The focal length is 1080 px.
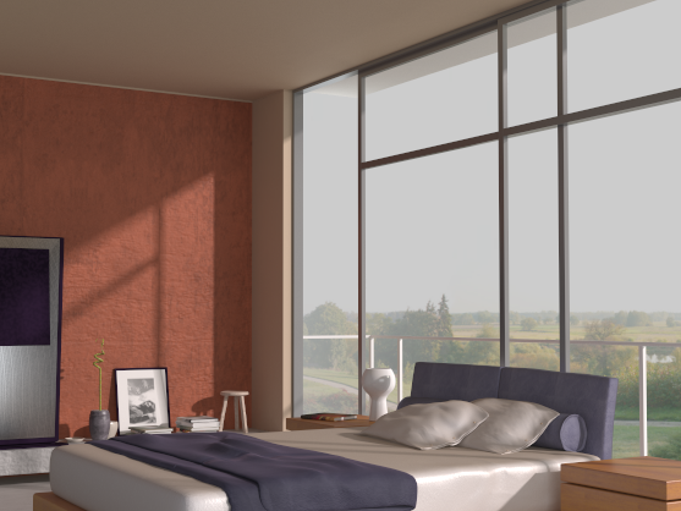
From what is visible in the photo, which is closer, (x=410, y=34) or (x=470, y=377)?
(x=470, y=377)

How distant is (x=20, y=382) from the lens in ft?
26.2

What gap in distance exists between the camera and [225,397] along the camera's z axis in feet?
29.8

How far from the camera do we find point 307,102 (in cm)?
2646

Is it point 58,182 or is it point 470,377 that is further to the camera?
point 58,182

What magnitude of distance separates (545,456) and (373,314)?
20.7 meters

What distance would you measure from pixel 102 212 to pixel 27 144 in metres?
0.80

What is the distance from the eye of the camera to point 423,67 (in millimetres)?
8392

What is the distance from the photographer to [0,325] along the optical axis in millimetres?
7956

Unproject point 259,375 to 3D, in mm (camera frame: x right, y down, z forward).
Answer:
(-699, 1043, 9361)

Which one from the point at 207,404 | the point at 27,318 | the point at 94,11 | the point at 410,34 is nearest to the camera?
the point at 94,11

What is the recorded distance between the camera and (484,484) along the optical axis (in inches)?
192

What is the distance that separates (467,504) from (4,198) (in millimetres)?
5073

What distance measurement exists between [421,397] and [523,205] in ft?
64.1

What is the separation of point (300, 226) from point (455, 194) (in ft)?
55.8

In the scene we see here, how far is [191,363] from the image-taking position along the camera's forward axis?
9203 millimetres

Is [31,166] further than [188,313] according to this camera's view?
No

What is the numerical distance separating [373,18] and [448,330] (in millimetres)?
19080

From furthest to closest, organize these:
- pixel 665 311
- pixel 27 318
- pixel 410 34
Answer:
pixel 665 311, pixel 27 318, pixel 410 34

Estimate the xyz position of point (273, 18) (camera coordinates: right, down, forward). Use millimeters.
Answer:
(-433, -1522, 6995)

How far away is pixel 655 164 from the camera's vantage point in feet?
82.7

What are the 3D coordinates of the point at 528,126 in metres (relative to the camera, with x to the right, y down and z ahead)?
(1.15, -0.78, 6.64)

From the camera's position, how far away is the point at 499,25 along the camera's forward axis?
691 centimetres
